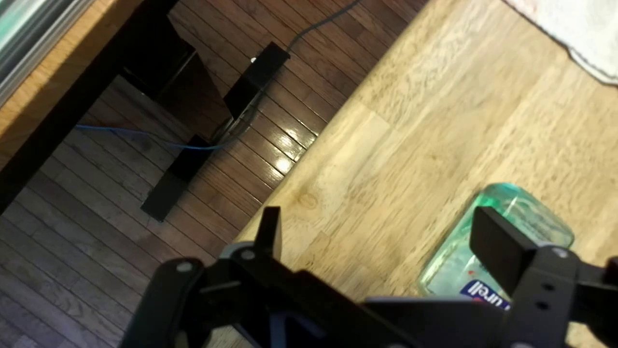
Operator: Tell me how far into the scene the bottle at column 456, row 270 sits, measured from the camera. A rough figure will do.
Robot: about 24 cm
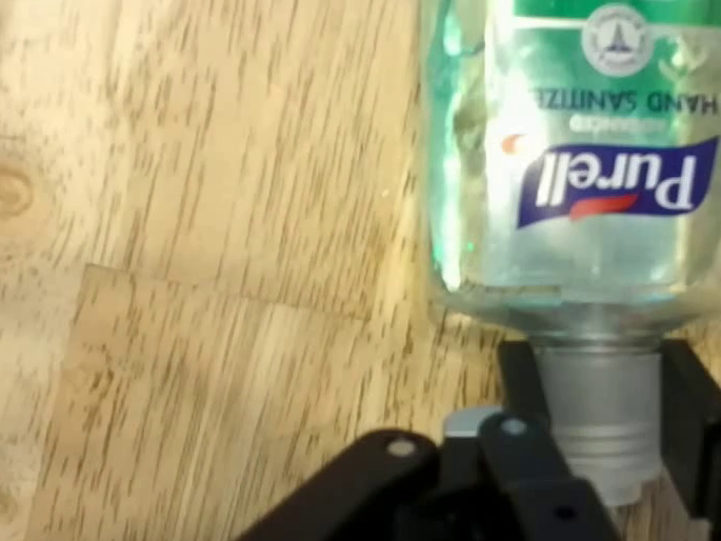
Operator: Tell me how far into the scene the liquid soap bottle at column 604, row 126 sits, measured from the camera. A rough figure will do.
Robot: about 14 cm
